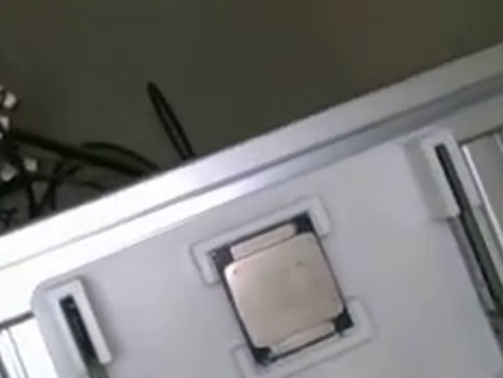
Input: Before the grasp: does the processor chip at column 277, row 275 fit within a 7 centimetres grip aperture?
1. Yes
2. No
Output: 1
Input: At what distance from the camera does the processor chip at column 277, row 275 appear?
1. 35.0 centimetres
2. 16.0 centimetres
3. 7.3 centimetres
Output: 1
